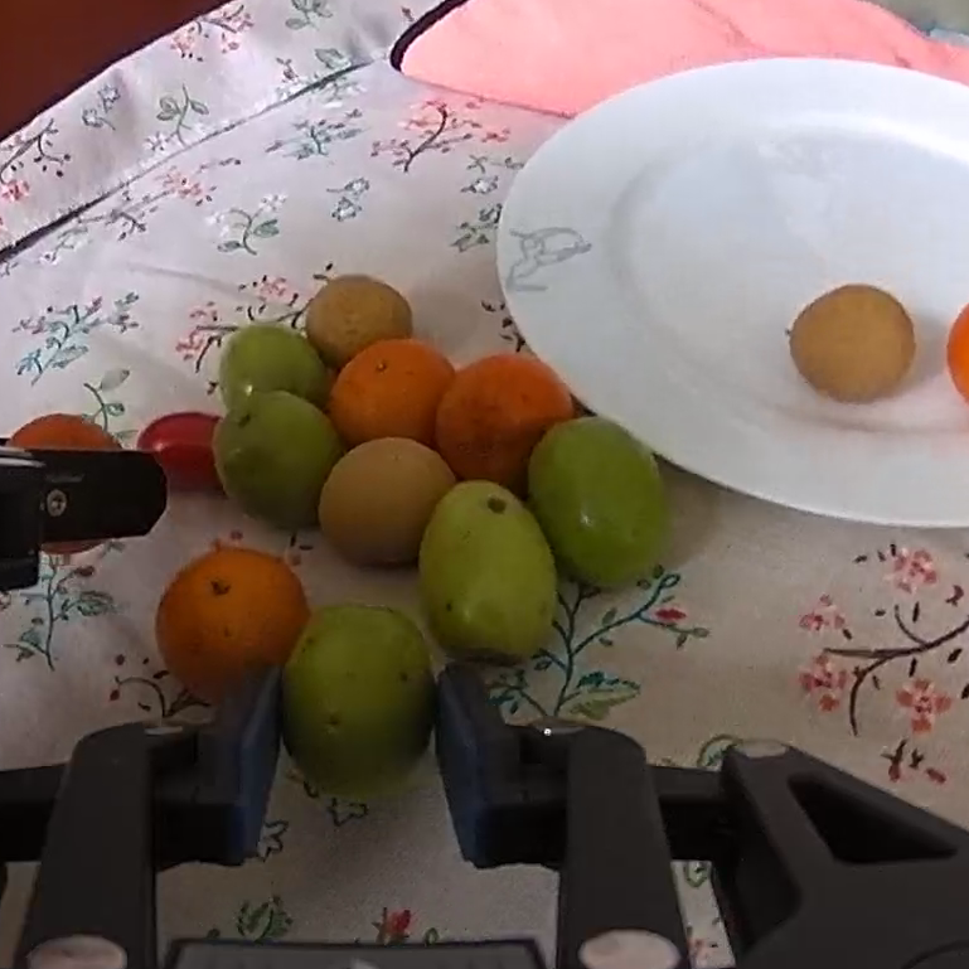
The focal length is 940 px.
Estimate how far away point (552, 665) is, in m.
0.182
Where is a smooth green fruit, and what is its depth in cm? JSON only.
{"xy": [599, 489], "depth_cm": 18.0}
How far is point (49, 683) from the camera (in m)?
0.214
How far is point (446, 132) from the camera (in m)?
0.340
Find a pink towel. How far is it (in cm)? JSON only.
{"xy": [563, 29], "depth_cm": 32.8}
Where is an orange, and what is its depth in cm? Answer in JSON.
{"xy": [235, 609], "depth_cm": 18.4}
